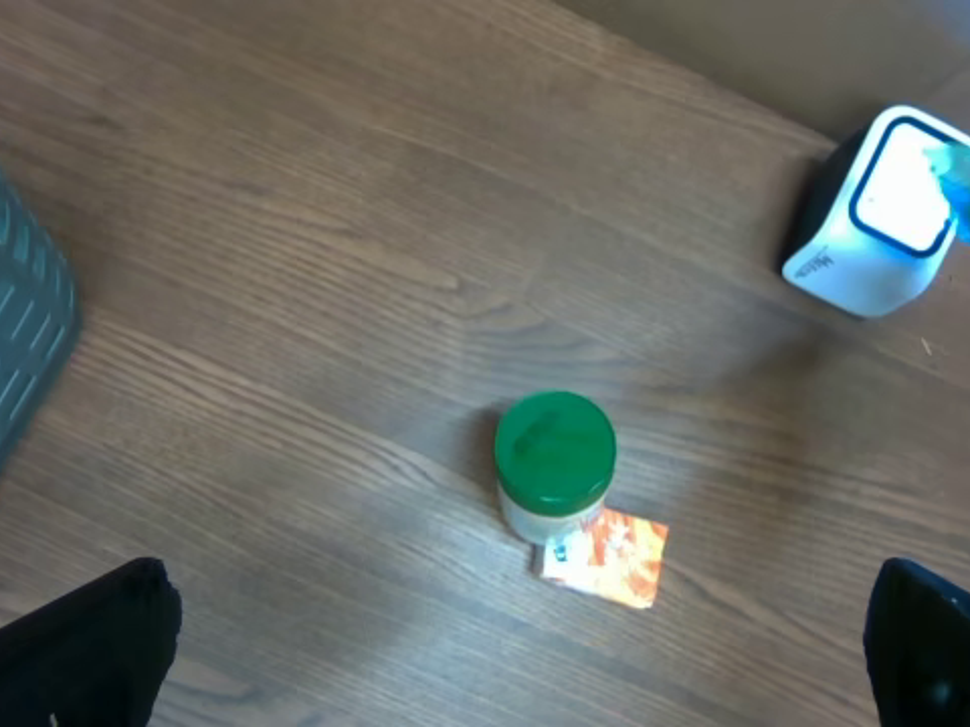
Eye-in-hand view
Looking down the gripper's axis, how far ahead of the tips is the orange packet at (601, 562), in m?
0.238 metres or so.
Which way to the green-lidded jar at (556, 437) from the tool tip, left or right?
Should be right.
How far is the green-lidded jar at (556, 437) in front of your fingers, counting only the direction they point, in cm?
Around 23.1 centimetres forward.
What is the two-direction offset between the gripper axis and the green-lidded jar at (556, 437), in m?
It's 0.034 metres right and 0.119 metres down.
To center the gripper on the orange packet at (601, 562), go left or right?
Right, no doubt.
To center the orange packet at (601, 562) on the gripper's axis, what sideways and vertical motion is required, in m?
It's 0.067 metres right and 0.215 metres down.
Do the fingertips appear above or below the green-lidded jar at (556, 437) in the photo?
The fingertips appear below the green-lidded jar at (556, 437) in the photo.
